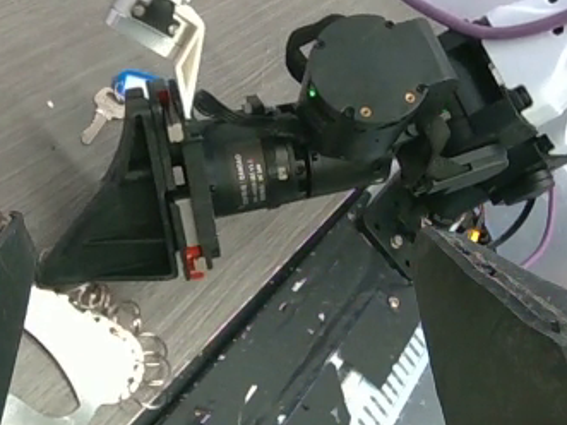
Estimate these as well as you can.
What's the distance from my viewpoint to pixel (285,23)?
Around 0.63 meters.
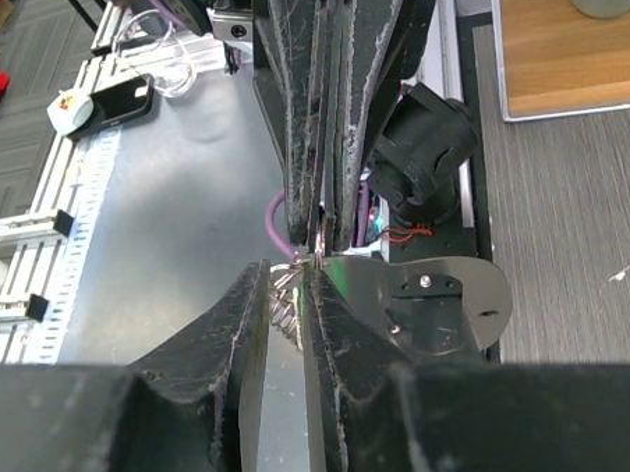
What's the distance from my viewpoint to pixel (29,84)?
Around 2.36 meters.
